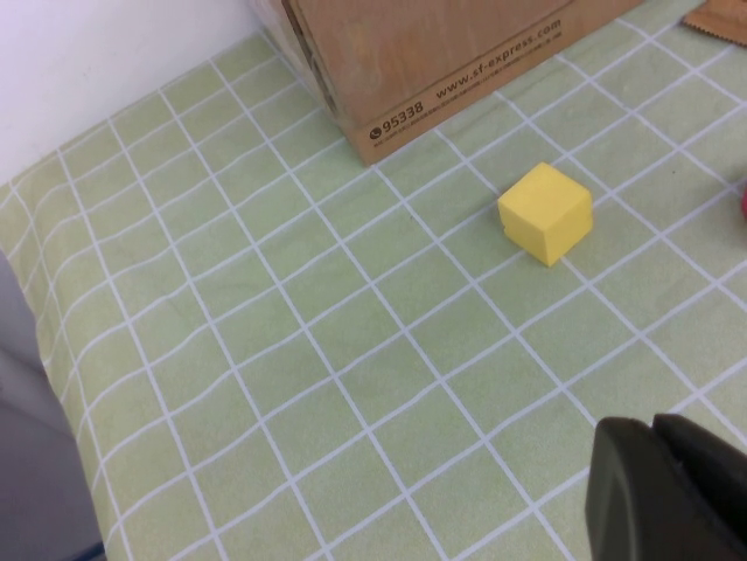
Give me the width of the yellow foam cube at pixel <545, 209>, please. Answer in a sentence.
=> A grasp on the yellow foam cube at pixel <545, 209> requires a jaw opening of about 5 centimetres.
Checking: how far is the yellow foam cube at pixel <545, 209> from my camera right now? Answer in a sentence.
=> The yellow foam cube at pixel <545, 209> lies at roughly 38 centimetres from the camera.
